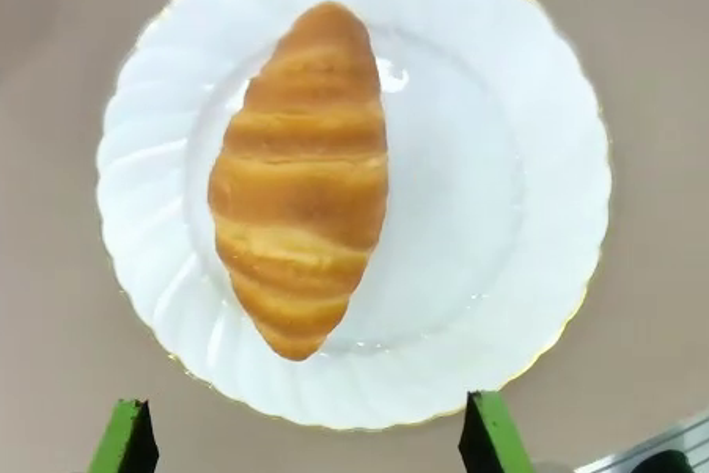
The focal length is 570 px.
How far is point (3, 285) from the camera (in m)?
0.280
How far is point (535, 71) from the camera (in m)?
0.203
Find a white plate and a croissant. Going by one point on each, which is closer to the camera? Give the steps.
White plate: pixel (486, 258), depth ≈ 23.7 cm
Croissant: pixel (297, 184), depth ≈ 19.5 cm
Compare the depths: 19.5 < 23.7
Closer to the camera: croissant
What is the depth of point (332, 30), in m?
0.194
